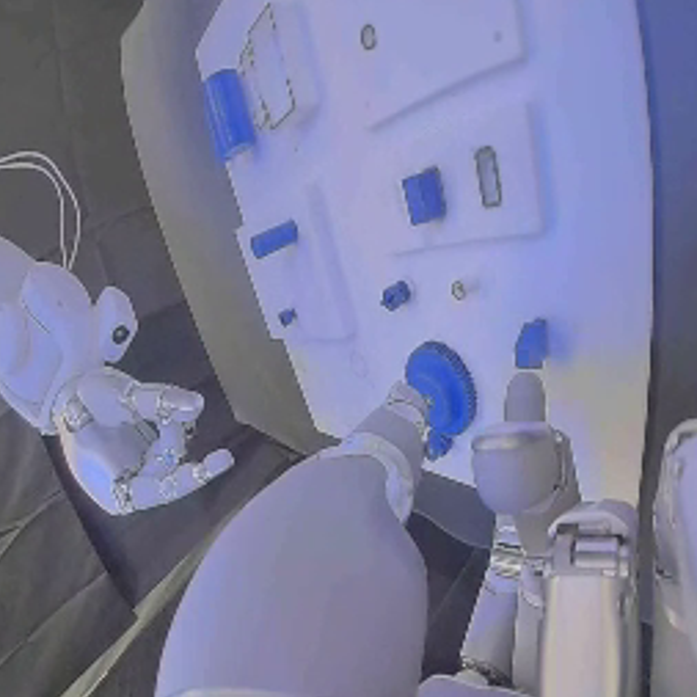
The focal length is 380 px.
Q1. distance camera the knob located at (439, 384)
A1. 25.0 cm

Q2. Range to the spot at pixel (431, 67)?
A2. 17.8 cm

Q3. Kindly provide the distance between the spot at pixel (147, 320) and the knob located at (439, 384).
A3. 108.6 cm

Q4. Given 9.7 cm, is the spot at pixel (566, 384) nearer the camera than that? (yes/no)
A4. No

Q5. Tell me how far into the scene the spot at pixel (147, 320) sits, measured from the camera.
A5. 109.7 cm

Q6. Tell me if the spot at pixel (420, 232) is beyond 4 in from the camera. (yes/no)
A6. Yes

